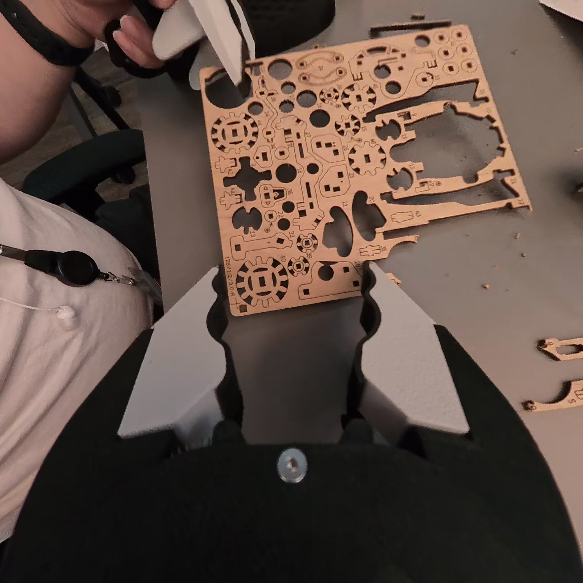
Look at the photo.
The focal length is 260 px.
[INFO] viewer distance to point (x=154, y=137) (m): 0.240
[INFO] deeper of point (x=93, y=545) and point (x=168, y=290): point (x=168, y=290)
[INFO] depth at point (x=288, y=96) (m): 0.162
